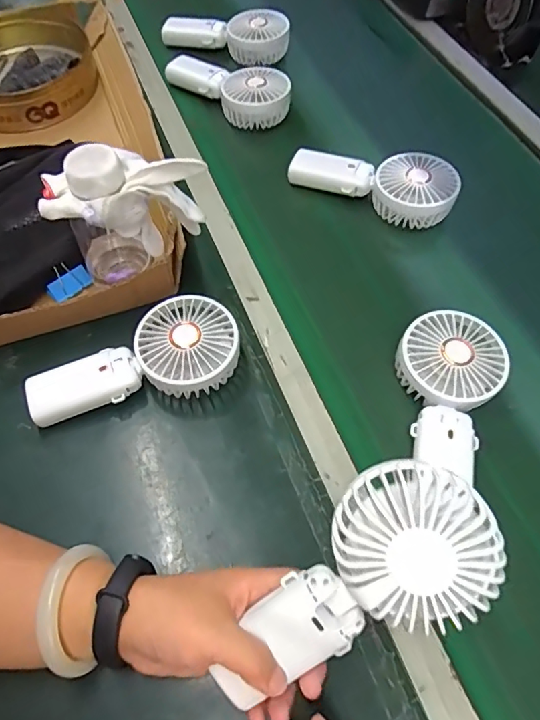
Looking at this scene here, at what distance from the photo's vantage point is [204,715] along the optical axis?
1.094ft

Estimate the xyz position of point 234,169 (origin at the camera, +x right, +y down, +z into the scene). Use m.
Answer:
(-0.051, -0.254, 0.676)

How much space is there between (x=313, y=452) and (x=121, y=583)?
186 millimetres

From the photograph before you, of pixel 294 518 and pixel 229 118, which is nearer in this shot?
pixel 294 518

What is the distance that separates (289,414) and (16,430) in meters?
0.234

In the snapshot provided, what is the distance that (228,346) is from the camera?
42.7cm

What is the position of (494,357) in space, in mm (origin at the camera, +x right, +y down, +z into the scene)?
(188, -3, 459)

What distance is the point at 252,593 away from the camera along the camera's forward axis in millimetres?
316

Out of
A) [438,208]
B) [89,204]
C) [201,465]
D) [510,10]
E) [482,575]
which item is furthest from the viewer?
[510,10]

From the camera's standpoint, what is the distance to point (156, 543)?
1.258ft

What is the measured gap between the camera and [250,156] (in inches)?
26.21

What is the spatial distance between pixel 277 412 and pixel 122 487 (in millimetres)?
143

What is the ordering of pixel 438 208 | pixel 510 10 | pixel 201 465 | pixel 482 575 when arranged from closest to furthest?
1. pixel 482 575
2. pixel 201 465
3. pixel 438 208
4. pixel 510 10

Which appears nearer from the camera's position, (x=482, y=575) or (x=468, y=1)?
(x=482, y=575)

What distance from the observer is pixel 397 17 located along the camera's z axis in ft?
2.781

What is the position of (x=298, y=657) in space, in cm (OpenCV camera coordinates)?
(1.4, 16.7, 29.3)

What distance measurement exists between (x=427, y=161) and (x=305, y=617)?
1.603 feet

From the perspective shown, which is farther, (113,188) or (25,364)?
(25,364)

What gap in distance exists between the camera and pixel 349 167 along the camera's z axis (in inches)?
23.19

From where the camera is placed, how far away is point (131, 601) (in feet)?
0.997

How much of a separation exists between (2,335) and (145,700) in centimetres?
31.2

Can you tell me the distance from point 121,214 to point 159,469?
205 mm

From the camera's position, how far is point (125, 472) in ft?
1.343
